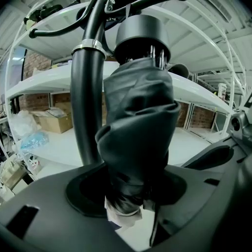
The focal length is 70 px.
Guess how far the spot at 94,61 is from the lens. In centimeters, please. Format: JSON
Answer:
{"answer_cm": 7.6}
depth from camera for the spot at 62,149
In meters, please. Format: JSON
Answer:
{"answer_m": 0.380}
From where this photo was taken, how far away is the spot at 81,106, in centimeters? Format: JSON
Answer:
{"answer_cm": 9.1}
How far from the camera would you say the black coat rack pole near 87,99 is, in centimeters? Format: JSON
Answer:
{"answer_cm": 9.1}
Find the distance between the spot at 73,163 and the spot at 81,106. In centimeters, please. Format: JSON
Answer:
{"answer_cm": 40.1}
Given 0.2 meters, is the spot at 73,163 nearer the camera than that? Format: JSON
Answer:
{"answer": false}
